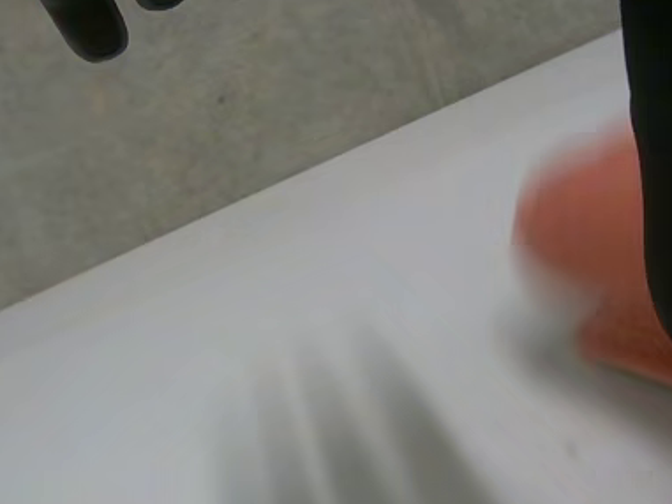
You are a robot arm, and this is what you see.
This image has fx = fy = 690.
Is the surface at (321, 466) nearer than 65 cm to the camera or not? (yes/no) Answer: Yes.
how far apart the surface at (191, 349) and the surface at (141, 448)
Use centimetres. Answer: About 9.1 cm.
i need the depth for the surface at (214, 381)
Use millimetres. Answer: About 409 mm.
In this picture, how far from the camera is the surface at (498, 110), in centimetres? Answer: About 64.6 cm.
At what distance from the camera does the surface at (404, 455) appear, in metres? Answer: About 0.291 m.
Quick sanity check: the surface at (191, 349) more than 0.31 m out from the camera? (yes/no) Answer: Yes.
